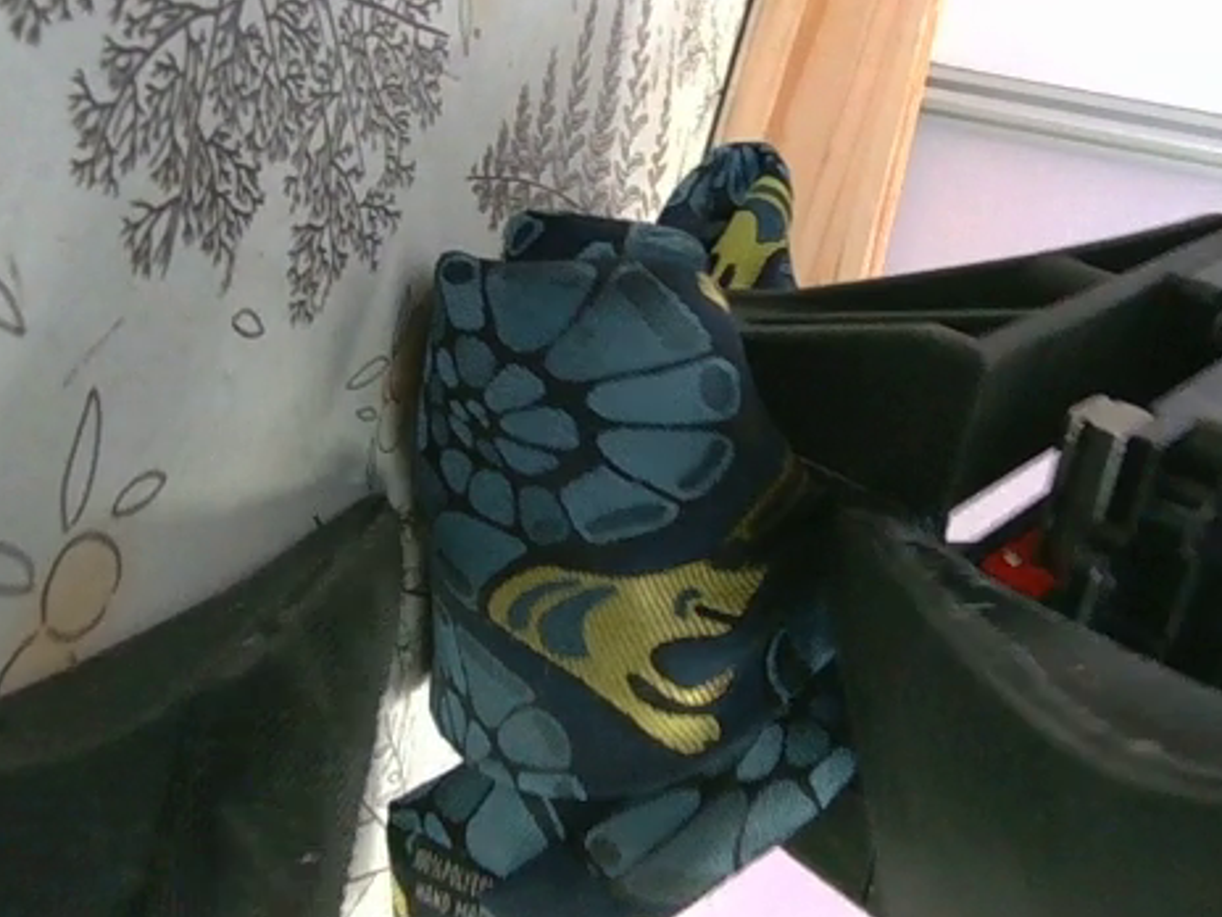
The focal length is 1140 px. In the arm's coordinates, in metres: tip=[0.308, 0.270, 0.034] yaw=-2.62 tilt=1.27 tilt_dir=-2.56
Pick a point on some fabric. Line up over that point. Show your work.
Fabric: at (638, 704)
Spot straight below the gripper: (615, 522)
Offset right in the picture ~ -0.019 m, ignoring height (the point only appears right of the landing spot because of the viewpoint)
Offset up in the picture ~ -0.010 m
Picture right, in the arm's axes = (cos(yaw), sin(yaw)) = (cos(-2.62), sin(-2.62)) = (-0.867, -0.498)
Picture up, in the arm's axes = (-sin(yaw), cos(yaw)) = (0.498, -0.867)
Move = offset right * picture right + offset up * picture up = -0.019 * (-0.867, -0.498) + (-0.010) * (0.498, -0.867) = (0.011, 0.018) m
Goal = tip + move = (0.308, 0.270) + (0.011, 0.018) = (0.319, 0.288) m
Distance to move = sqrt(0.011**2 + 0.018**2) = 0.021 m
Lined up already (within 0.02 m)? 0.021 >= 0.02, so no
